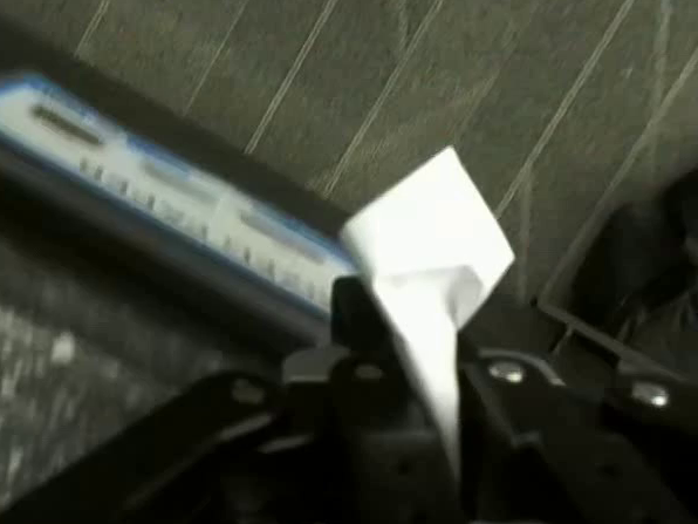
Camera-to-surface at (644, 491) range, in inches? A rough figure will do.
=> 4
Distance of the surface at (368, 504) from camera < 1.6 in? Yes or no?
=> no
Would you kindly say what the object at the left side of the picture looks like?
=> It is a long, dark object with a blurry white and blue label-like panel on it.
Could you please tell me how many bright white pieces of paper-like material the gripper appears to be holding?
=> There is one bright white piece at the gripper.
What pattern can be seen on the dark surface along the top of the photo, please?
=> Thin, pale diagonal lines
